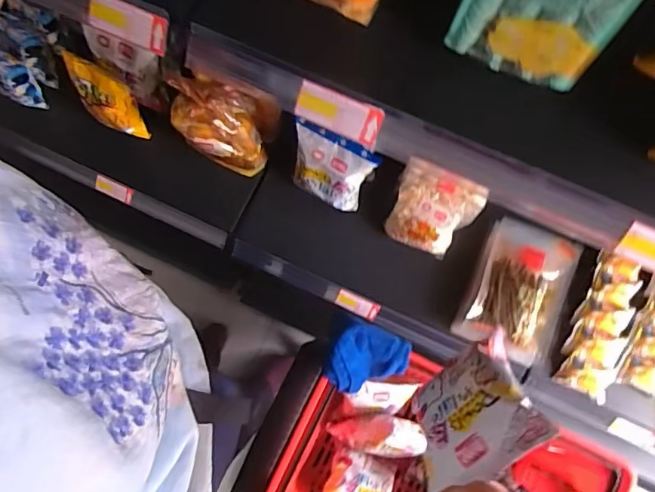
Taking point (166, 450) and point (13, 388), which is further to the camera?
point (166, 450)

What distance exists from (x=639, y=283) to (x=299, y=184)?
746 millimetres

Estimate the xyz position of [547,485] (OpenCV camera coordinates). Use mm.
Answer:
(378, 412, 851)

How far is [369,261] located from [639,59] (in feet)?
2.063

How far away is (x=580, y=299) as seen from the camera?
1.062 m

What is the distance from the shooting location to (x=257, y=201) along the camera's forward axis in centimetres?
108.7

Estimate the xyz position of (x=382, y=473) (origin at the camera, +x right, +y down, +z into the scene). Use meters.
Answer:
(0.098, 0.401, 0.871)

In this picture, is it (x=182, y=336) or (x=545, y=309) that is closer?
(x=182, y=336)

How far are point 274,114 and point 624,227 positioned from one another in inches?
28.39

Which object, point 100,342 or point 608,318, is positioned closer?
point 100,342

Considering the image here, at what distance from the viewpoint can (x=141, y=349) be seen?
0.378 m

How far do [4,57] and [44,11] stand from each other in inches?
4.86

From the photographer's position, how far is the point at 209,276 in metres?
1.402

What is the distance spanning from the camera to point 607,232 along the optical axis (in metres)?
0.508

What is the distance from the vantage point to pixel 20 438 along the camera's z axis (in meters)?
0.241

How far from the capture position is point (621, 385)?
3.313 feet

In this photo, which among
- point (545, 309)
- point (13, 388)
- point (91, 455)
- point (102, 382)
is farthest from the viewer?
point (545, 309)

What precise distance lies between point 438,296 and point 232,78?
0.642 metres

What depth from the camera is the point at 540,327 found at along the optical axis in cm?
101.2

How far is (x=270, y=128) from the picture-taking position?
3.519 feet

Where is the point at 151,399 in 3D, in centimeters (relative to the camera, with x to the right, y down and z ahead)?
(-13.0, 11.3, 36.4)

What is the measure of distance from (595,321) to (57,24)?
4.151 feet

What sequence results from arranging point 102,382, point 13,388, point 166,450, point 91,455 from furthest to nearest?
point 166,450, point 102,382, point 91,455, point 13,388
